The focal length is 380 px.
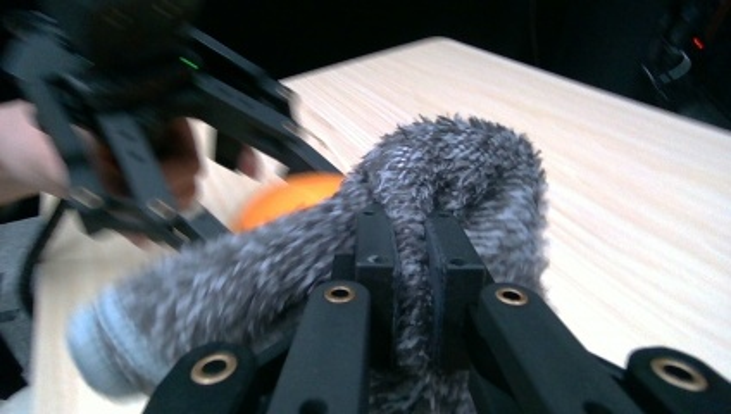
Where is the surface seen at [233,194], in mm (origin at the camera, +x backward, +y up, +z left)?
(-348, 12, 122)

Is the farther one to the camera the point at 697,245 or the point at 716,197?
the point at 716,197

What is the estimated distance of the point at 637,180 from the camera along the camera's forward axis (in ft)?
1.078

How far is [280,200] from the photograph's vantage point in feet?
0.506

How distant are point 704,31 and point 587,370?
6.229 ft

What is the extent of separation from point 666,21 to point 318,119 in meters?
1.554

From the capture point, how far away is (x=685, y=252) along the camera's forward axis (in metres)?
0.263

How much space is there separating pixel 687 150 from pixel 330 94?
1.304 feet

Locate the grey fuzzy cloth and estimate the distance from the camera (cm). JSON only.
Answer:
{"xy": [447, 173], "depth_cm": 9.7}

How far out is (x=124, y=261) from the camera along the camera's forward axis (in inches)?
11.47

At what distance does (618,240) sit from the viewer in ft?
0.904

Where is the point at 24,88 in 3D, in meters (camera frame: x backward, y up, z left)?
(-0.134, 0.042, 0.122)

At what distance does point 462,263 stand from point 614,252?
25.3 cm

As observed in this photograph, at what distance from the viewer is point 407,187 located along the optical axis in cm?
9.4

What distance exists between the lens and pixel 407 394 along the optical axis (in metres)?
0.077

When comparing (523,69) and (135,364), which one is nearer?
(135,364)

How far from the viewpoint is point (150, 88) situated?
0.153 metres

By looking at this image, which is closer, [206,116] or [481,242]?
[481,242]
